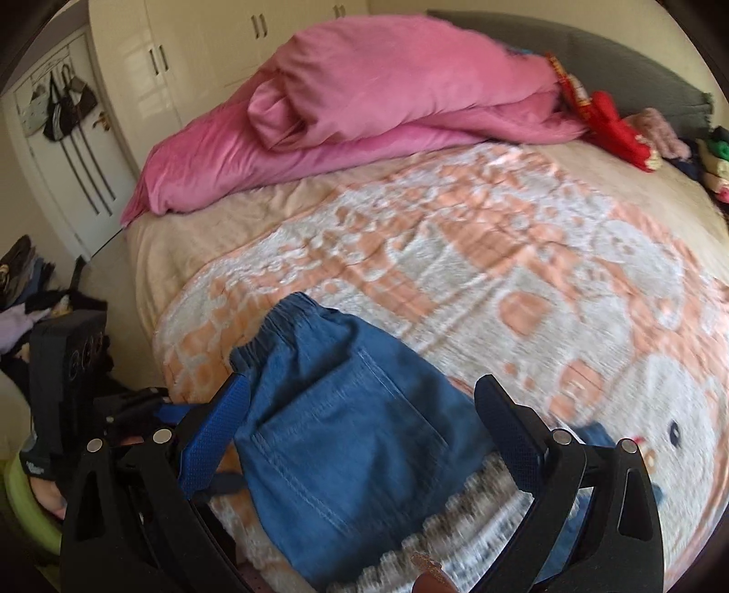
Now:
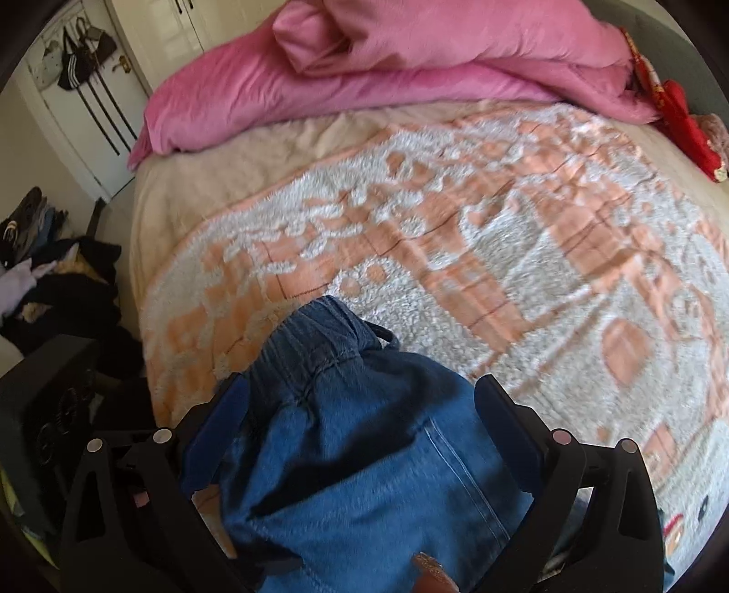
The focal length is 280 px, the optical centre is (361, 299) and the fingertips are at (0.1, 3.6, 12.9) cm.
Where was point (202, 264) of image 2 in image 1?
[208, 294]
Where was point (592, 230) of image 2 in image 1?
[488, 237]
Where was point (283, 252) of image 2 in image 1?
[268, 281]
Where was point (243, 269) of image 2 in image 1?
[241, 293]
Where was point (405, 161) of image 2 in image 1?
[349, 213]
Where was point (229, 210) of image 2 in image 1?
[224, 257]
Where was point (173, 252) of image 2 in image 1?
[183, 289]
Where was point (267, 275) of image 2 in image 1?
[259, 294]
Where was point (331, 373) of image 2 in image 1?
[303, 322]
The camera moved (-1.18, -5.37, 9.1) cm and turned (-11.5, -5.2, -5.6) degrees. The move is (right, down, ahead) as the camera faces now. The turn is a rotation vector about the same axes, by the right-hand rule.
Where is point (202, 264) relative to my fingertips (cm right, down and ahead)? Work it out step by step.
In image 1: (208, 294)
Lens distortion: large, but it mostly cancels out here
Without the rotation = (208, 294) rotated by (11.5, 5.2, 5.6) degrees = (240, 225)
Parallax in y = 225 - 264 = -39 px
Pixels from centre = 225 - 299 = -74 px
Depth = (focal length * move down - pixels from centre * move ahead) / parallax = (280 * (-5.37) - (-74) * 9.1) / (-39) = (-1503.6 - (-673.4)) / (-39) = -830.2 / (-39) = 21.3 cm
Right of the camera ≈ -13.8 cm
Down from the camera ≈ -3.0 cm
From the fingertips = (right, down, depth) - fingertips = (-13.8, -3.0, 21.3) - (0.1, 3.6, 12.9) = (-13.9, -6.6, 8.4) cm
Would the fingertips close on that exact spot? no
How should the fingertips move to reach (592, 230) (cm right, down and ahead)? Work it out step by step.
In image 1: (488, 237)
Lens distortion: too large to triangulate
Depth by eye ≈ 17.1 cm
Right of the camera ≈ 19.4 cm
Down from the camera ≈ -5.8 cm
From the fingertips = (right, down, depth) - fingertips = (19.4, -5.8, 17.1) - (0.1, 3.6, 12.9) = (19.3, -9.4, 4.2) cm
Would the fingertips close on that exact spot? no
